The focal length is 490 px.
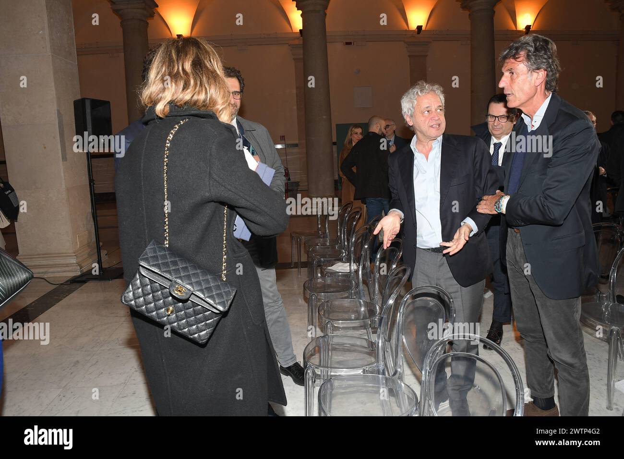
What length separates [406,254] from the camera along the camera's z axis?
8.74 feet

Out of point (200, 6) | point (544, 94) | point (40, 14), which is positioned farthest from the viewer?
point (200, 6)

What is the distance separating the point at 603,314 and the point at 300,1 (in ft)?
27.5

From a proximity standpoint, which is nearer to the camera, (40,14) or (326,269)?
(326,269)

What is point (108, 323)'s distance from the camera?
4.44 meters

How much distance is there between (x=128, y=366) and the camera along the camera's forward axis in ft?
11.6

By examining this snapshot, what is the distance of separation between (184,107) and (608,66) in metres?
17.6

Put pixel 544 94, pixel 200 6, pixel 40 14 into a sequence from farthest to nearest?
pixel 200 6, pixel 40 14, pixel 544 94

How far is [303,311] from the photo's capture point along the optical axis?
459 centimetres

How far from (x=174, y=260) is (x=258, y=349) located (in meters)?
0.44

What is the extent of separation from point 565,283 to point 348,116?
12726 millimetres

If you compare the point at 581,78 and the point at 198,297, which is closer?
the point at 198,297

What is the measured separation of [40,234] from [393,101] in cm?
1093

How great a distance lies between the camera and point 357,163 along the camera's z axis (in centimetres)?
608

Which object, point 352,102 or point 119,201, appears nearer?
point 119,201

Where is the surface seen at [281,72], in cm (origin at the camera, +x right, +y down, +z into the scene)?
(-89, -454, 1402)

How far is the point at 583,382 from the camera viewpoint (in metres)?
2.16

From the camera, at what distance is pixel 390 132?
7191 mm

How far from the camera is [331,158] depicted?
9.97 metres

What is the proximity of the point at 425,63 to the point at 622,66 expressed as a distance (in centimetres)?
505

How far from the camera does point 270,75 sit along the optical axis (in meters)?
14.0

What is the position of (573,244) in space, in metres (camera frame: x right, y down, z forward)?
(1.14, 0.07, 2.12)

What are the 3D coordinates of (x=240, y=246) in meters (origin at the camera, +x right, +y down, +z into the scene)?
(-0.23, 0.06, 1.58)
